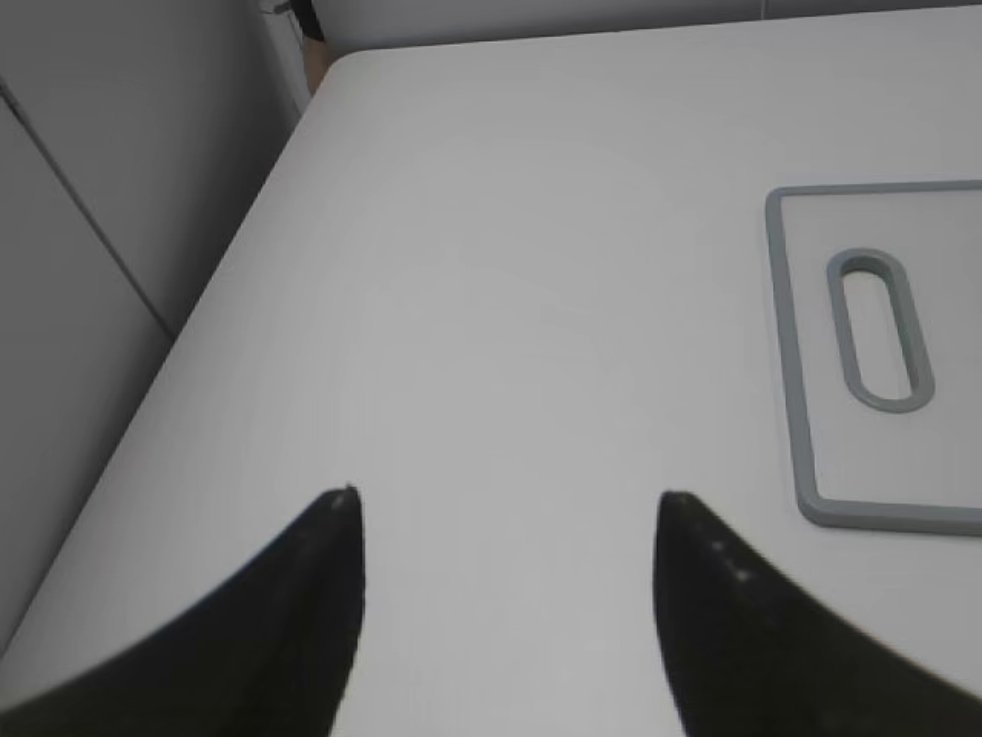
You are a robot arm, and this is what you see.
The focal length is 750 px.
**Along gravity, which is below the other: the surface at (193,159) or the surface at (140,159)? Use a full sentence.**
Of the surface at (193,159) and the surface at (140,159), the surface at (193,159) is lower.

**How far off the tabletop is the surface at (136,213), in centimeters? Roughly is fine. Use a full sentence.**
Relative to the tabletop, the height of the surface at (136,213) is 6 cm.

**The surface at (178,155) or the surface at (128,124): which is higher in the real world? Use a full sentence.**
The one that's higher is the surface at (128,124).

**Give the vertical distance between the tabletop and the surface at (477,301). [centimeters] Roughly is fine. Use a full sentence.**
Relative to the tabletop, the height of the surface at (477,301) is 0 cm.

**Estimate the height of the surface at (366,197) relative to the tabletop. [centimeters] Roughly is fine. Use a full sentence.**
Relative to the tabletop, the height of the surface at (366,197) is 0 cm.

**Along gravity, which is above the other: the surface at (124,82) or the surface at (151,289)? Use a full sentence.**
The one that's higher is the surface at (124,82).

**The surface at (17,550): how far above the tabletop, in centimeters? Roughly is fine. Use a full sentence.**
Measured up from the tabletop, the surface at (17,550) is at 2 cm.

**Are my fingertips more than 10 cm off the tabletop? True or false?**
True

